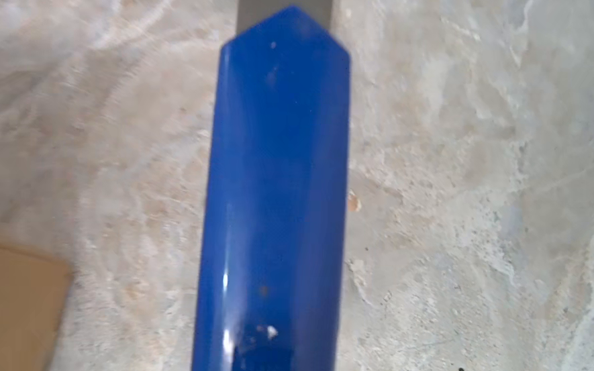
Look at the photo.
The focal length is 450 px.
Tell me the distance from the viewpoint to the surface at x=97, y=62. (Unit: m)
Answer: 0.302 metres.
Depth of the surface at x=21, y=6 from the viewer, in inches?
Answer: Approximately 12.4 inches.
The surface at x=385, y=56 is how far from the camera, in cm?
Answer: Looks like 30.2 centimetres.
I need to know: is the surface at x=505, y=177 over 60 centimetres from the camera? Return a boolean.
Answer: False
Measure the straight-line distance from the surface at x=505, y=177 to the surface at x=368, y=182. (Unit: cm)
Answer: I get 7.8 centimetres.
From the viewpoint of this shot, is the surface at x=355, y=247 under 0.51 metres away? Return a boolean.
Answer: True
